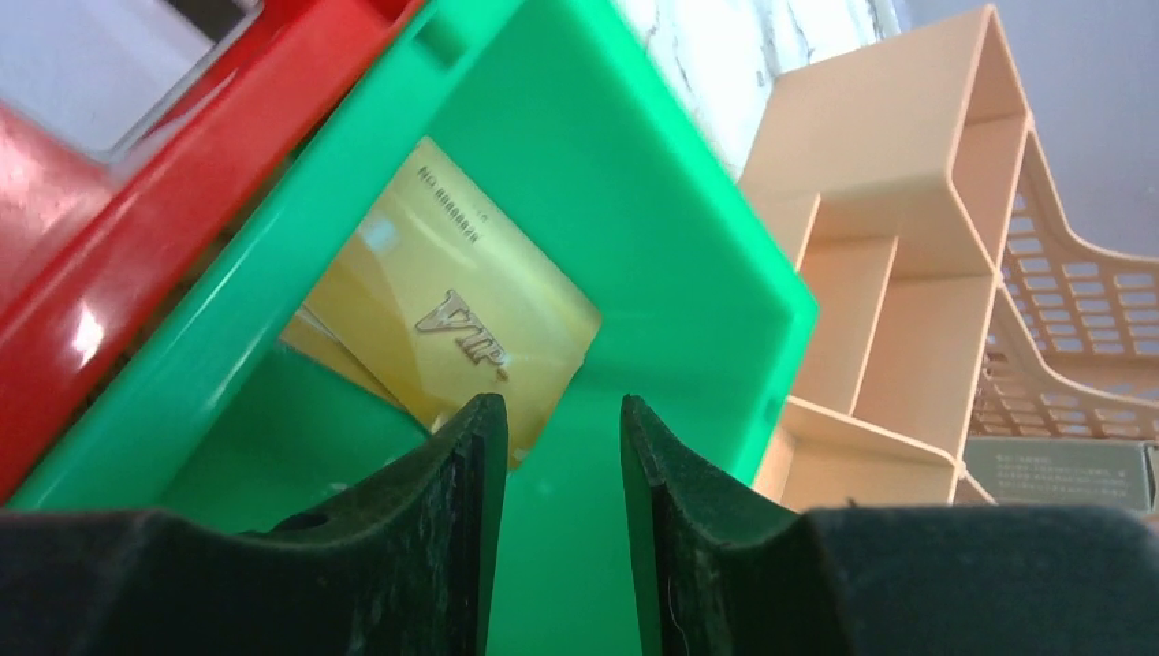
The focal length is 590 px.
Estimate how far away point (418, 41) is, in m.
0.087
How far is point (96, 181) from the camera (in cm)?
12.0
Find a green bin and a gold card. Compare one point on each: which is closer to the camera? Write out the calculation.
Green bin: pixel (505, 92), depth: about 13.0 cm
Gold card: pixel (453, 308), depth: about 17.0 cm
Comparison: 13.0 < 17.0
Closer: green bin
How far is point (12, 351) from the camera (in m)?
0.061
